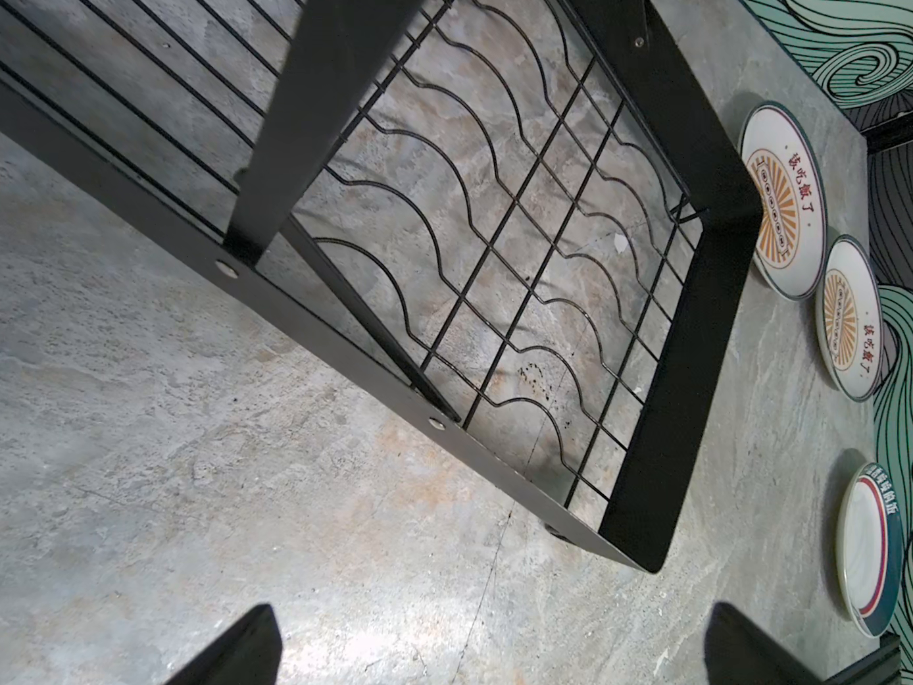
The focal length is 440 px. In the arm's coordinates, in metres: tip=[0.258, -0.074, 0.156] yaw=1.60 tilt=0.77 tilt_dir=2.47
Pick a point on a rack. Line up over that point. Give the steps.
Rack: at (683, 387)
Where the gripper would land: (326, 505)
Error right in the picture ≈ 0.217 m
Error up in the picture ≈ 0.059 m
Picture right, in the arm's axes = (cos(yaw), sin(yaw)) = (cos(1.60), sin(1.60)) = (-0.029, 1.000)
Picture up, in the arm's axes = (-sin(yaw), cos(yaw)) = (-1.000, -0.029)
Move = error right × picture right + error up × picture up = 0.217 × (-0.029, 1.000) + 0.059 × (-1.000, -0.029) = (-0.065, 0.215) m
Target = tip + move = (0.258, -0.074) + (-0.065, 0.215) = (0.193, 0.141) m
Length of the move = √((-0.065)² + 0.215²) = 0.225 m
Already lined up (within 0.02 m)? 0.225 ≥ 0.02, so no
